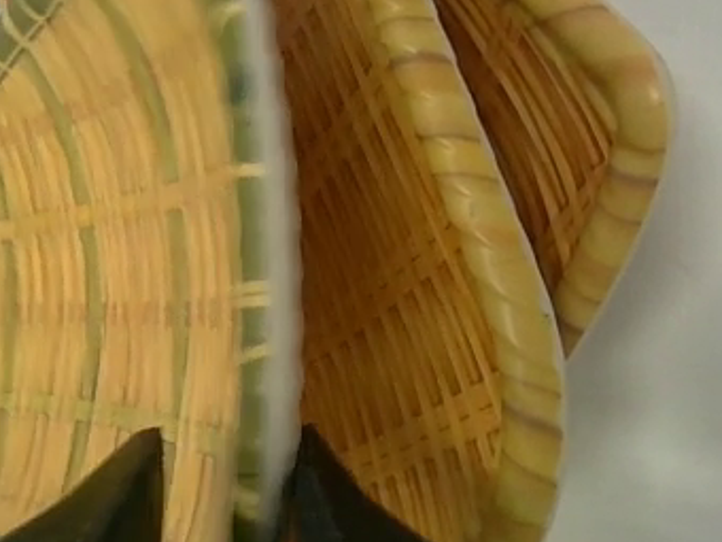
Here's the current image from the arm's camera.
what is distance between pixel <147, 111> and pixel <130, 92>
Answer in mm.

8 mm.

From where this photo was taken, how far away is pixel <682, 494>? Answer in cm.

17.0 cm.

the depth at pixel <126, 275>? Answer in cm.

21.1 cm.

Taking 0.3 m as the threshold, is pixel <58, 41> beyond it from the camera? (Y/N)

N.

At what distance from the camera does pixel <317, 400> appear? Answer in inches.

7.6 in.

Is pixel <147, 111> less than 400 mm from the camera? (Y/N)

Y.

